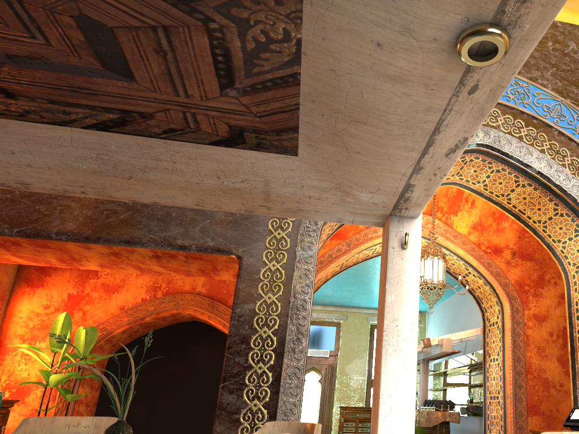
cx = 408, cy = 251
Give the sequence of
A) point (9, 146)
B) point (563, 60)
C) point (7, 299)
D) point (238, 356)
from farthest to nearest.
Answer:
point (7, 299)
point (563, 60)
point (238, 356)
point (9, 146)

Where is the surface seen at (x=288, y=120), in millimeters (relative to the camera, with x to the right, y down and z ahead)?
(-568, -620, 2282)

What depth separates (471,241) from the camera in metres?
9.15

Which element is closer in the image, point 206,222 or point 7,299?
point 206,222

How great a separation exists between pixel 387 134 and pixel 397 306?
1153mm

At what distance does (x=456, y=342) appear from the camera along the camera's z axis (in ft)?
36.6

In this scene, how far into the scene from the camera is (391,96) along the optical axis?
6.35 feet

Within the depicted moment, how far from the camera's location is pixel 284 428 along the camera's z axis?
329cm

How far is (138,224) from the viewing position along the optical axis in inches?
190

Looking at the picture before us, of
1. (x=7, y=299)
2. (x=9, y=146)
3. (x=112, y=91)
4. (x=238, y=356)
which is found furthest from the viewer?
(x=7, y=299)

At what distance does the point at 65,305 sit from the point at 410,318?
681cm

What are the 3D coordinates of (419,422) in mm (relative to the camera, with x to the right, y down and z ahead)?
(350, 3491, 9831)

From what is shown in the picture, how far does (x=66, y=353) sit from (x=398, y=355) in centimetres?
616

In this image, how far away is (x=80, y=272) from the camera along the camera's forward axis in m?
7.50

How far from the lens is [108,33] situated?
1.77 meters

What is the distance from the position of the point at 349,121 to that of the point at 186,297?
21.5 feet

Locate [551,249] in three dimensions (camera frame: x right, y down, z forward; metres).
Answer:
(2.12, -0.03, 6.99)

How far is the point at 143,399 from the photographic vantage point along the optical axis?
25.9ft

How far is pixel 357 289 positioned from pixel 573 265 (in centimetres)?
787

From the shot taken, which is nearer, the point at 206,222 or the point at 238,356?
the point at 238,356

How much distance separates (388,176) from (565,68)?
16.8ft

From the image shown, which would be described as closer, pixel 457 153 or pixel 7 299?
pixel 457 153

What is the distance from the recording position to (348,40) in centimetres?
171
